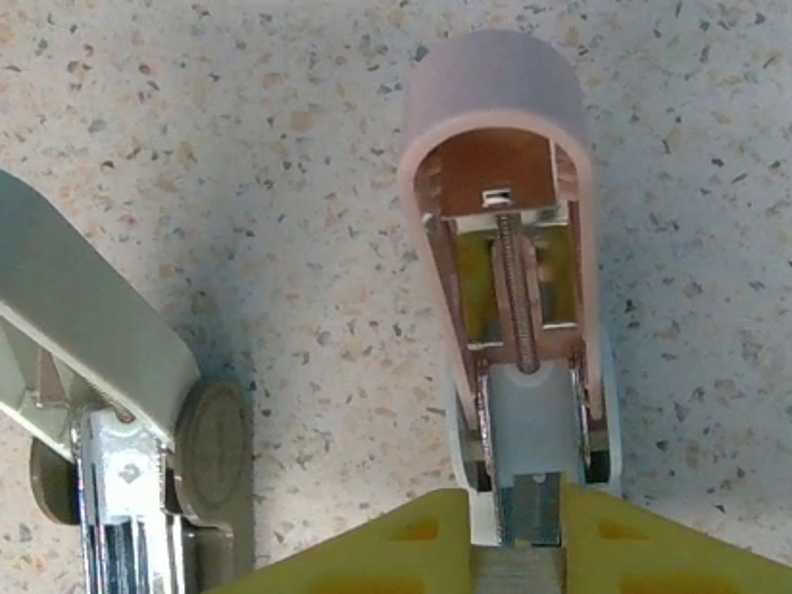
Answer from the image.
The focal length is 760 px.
Query: Move the end effector until it points at the stapler located at <8, 304> — how far in each direction, sideways and vertical? Answer in m. Tell me briefly.
Result: 0.058m left and 0.029m up.
Query: Along the approach axis only, how far from the fingertips to the stapler located at <8, 304>? Answer in m. Tell me briefly.
Result: Approx. 0.005m.
